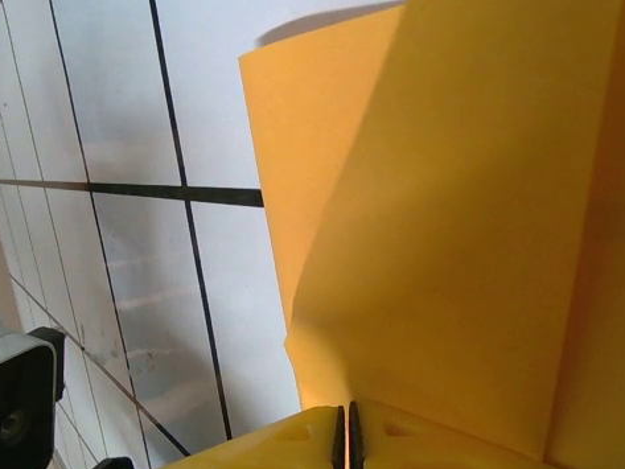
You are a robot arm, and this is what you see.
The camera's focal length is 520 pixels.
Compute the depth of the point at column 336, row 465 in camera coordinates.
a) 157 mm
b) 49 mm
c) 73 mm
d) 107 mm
c
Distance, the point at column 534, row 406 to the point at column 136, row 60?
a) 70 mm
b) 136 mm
b
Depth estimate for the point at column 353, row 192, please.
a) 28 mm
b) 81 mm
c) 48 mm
b
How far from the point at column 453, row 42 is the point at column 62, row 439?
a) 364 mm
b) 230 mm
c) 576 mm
c
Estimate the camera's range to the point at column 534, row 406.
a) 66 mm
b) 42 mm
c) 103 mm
a
